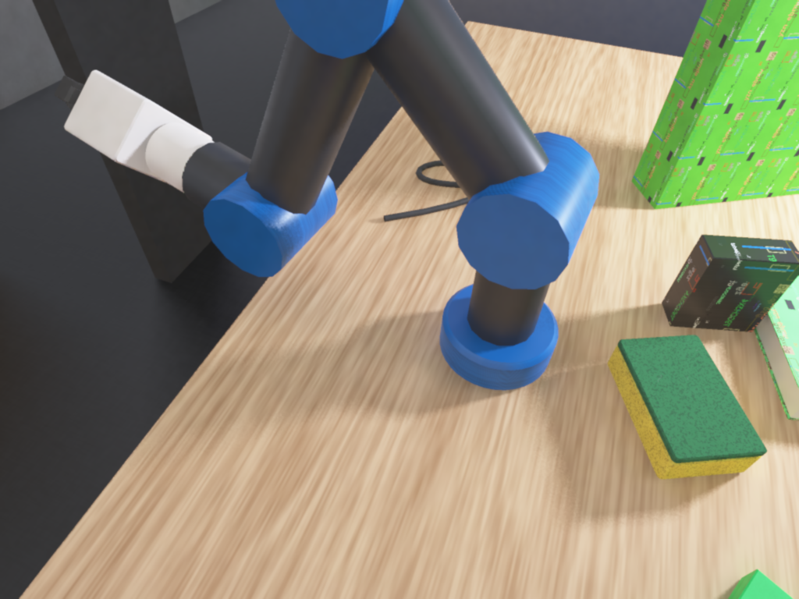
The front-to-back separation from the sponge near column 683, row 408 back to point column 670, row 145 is 16.8 centimeters.
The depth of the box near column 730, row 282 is 42.2 centimeters.
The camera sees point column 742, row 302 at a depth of 43.7 centimeters.
